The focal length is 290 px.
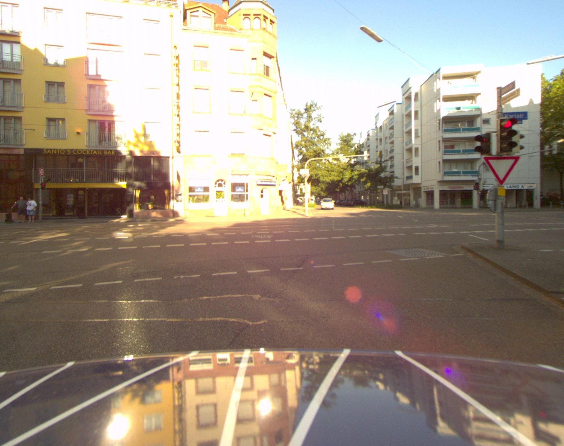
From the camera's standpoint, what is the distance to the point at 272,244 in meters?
9.95

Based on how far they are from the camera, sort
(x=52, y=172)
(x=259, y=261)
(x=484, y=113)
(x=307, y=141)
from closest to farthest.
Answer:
(x=259, y=261)
(x=52, y=172)
(x=484, y=113)
(x=307, y=141)

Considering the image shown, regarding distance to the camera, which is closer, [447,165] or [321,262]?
[321,262]

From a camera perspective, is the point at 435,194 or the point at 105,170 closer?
the point at 105,170

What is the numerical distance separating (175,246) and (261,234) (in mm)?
4234

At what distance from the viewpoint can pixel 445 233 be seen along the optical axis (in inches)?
512

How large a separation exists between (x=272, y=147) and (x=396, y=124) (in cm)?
3615

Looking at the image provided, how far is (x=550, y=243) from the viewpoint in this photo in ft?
36.1

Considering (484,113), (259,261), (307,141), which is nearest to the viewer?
(259,261)

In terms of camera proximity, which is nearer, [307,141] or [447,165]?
[447,165]

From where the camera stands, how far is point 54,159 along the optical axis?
2009 centimetres

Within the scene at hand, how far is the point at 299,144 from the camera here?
5388 centimetres

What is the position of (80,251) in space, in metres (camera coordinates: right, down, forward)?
(-6.24, 0.87, 8.46)

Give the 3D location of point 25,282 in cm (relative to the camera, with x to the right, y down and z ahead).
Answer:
(-521, 122, 547)

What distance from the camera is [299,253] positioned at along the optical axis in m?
8.57

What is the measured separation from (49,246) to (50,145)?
15.2 meters

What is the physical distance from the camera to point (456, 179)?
133 ft

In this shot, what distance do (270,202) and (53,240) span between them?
18.3 m

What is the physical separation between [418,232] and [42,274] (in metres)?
13.4

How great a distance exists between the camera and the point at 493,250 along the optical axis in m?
8.46

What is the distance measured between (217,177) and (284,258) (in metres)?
17.7

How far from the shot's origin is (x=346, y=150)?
71.8 metres

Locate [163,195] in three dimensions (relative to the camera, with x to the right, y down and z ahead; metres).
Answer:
(-11.19, -2.60, 26.14)
